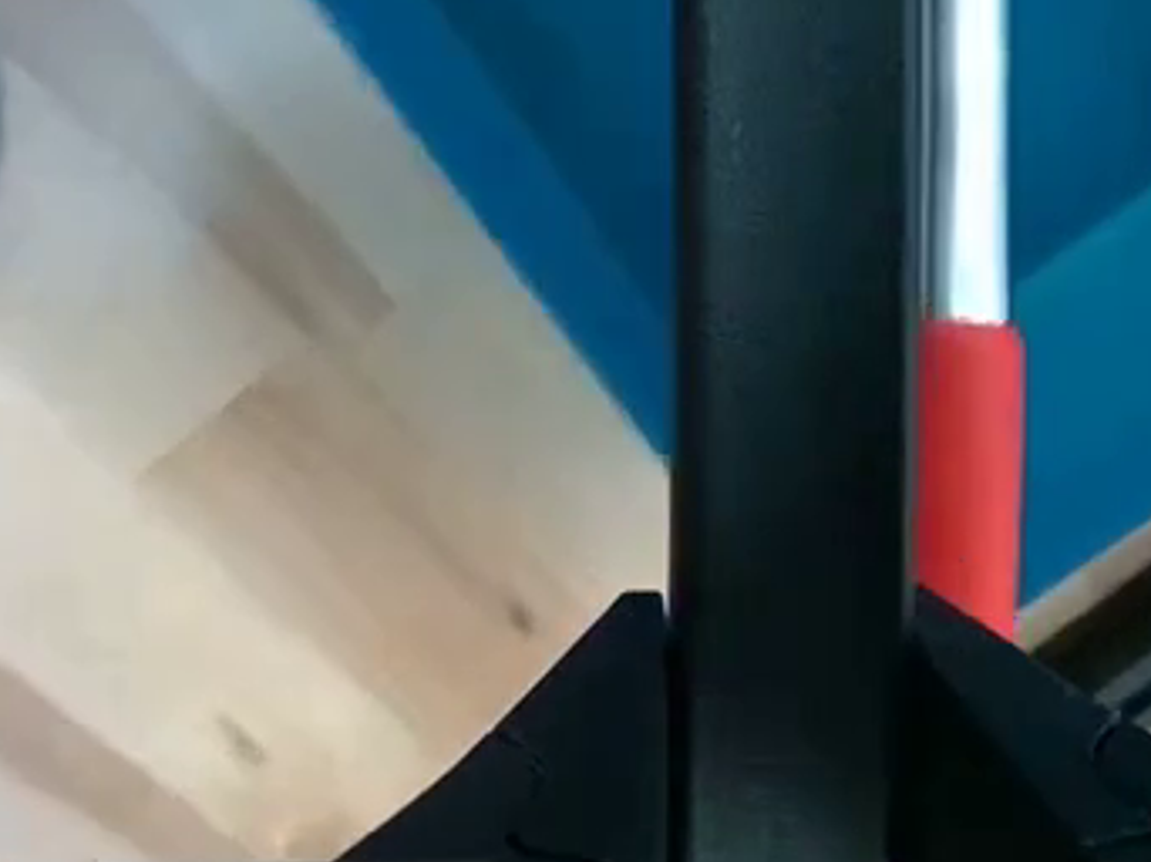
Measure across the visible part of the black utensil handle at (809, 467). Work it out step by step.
Actual span ≈ 1.8 cm
Opposite edges: (675, 466), (908, 469)
Apparent span = sqrt((908 - 675)^2 + (469 - 466)^2) = 233 px
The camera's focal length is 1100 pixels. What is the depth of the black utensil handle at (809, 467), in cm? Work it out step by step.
Distance from the camera = focal length * actual span / apparent span = 1100 * 1.8 / 233 = 8.5 cm
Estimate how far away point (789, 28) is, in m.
0.082
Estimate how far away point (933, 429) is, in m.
0.140
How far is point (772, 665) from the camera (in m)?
0.086
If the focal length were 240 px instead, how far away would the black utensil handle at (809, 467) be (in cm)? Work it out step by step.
Distance from the camera = focal length * actual span / apparent span = 240 * 1.8 / 233 = 1.9 cm
